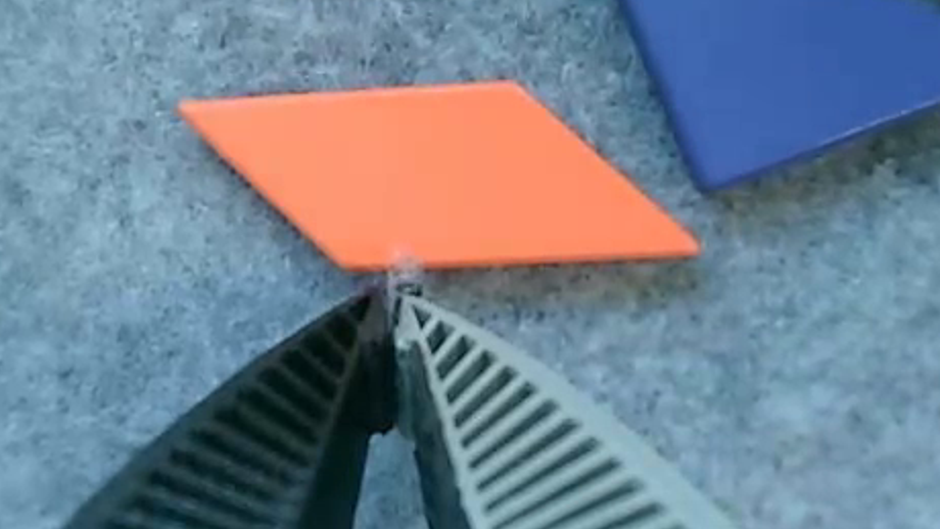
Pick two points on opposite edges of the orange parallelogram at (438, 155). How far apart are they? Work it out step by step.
Physical span: about 2.5 cm
Endpoints: (435, 86), (443, 268)
Apparent span = sqrt((443 - 435)^2 + (268 - 86)^2) = 182 px
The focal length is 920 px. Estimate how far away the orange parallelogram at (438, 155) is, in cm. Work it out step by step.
Depth = focal length * physical span / apparent span = 920 * 2.5 / 182 = 12.6 cm
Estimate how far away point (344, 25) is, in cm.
13.8
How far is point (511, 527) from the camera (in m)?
0.080
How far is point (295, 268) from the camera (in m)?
0.136
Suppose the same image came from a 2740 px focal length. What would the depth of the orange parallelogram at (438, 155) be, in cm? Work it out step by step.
Depth = focal length * physical span / apparent span = 2740 * 2.5 / 182 = 37.6 cm
